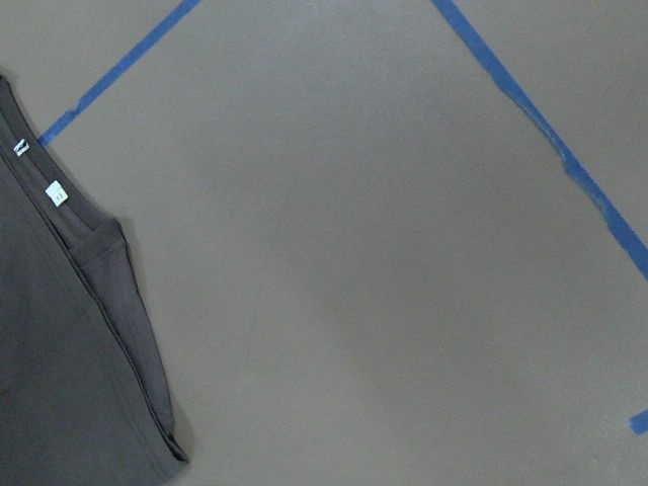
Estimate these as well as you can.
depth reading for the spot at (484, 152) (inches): 11.6
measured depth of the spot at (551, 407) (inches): 11.2
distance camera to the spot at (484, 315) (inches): 11.6
